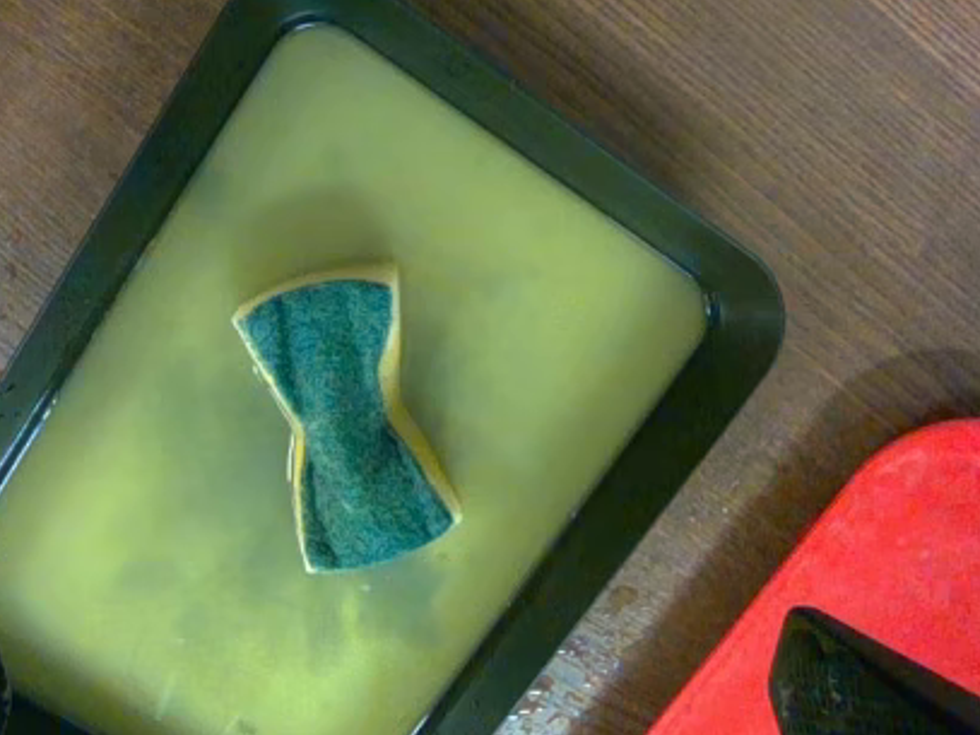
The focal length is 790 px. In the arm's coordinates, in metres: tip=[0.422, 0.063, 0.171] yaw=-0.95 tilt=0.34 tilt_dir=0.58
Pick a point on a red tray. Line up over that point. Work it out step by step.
Red tray: at (978, 555)
Going straight down, the gripper lands at: (385, 430)
Gap right in the image ≈ 0.217 m
Gap up in the image ≈ -0.051 m
Image right, in the arm's axes = (cos(yaw), sin(yaw)) = (cos(-0.95), sin(-0.95)) = (0.582, -0.813)
Image up, in the arm's axes = (-sin(yaw), cos(yaw)) = (0.813, 0.582)
Move = gap right × image right + gap up × image up = 0.217 × (0.582, -0.813) + (-0.051) × (0.813, 0.582) = (0.085, -0.206) m
Target = tip + move = (0.422, 0.063) + (0.085, -0.206) = (0.507, -0.143) m
Length of the move = √(0.085² + (-0.206)²) = 0.223 m
Already lined up (within 0.02 m)? 0.223 ≥ 0.02, so no
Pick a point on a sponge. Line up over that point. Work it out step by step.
Sponge: at (374, 500)
Going straight down, the gripper lands at: (385, 430)
Gap right in the image ≈ -0.003 m
Gap up in the image ≈ -0.022 m
Image right, in the arm's axes = (cos(yaw), sin(yaw)) = (cos(-0.95), sin(-0.95)) = (0.582, -0.813)
Image up, in the arm's axes = (-sin(yaw), cos(yaw)) = (0.813, 0.582)
Move = gap right × image right + gap up × image up = -0.003 × (0.582, -0.813) + (-0.022) × (0.813, 0.582) = (-0.020, -0.010) m
Target = tip + move = (0.422, 0.063) + (-0.020, -0.010) = (0.402, 0.053) m
Length of the move = √((-0.020)² + (-0.010)²) = 0.022 m
Already lined up (within 0.02 m)? 0.022 ≥ 0.02, so no
